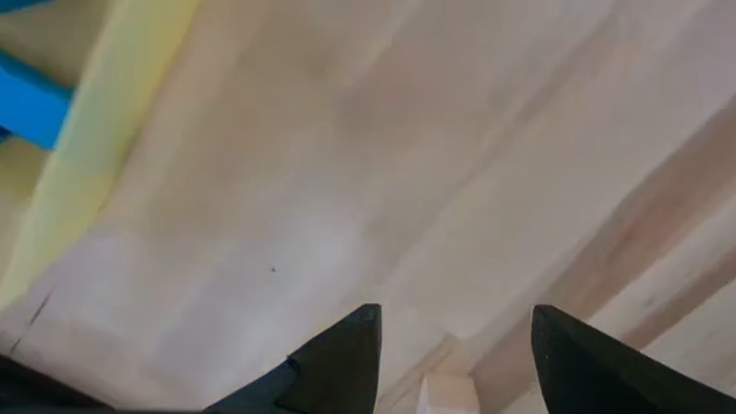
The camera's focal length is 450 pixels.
**Estimate the straight-line distance from the gripper tips to the tan cube. Answer in mm.**
150 mm, roughly.

**Is the gripper more to the left than the yellow bin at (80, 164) is? (Y/N)**
N

**If I'm looking through this camera, how far away is the yellow bin? Answer in mm.**
156 mm from the camera.

